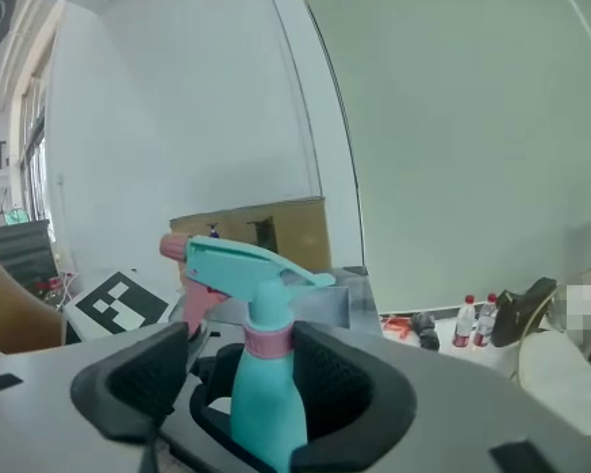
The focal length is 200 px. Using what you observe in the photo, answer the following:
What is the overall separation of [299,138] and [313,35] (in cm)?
33.9

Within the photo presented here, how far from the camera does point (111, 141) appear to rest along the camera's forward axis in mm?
718

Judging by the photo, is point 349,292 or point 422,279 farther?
point 422,279

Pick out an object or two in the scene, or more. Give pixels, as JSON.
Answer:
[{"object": "ridged pink collar", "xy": [269, 339]}]

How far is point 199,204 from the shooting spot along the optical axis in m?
0.70

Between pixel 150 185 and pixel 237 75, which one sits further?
pixel 150 185

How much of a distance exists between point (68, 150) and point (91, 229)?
682 millimetres

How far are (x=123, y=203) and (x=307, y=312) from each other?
98.7cm

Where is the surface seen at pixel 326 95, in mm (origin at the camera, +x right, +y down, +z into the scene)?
(107, -398, 521)

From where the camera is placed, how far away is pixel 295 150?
0.60 meters

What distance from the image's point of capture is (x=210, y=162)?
65.5cm

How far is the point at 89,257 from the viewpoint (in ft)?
3.07

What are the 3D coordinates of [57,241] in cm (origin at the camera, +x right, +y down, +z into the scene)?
(-207.1, 9.3, 104.1)

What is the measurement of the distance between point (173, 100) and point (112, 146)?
0.48m

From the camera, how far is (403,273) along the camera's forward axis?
0.79 metres

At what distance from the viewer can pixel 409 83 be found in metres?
0.64

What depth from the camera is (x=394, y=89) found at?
653mm
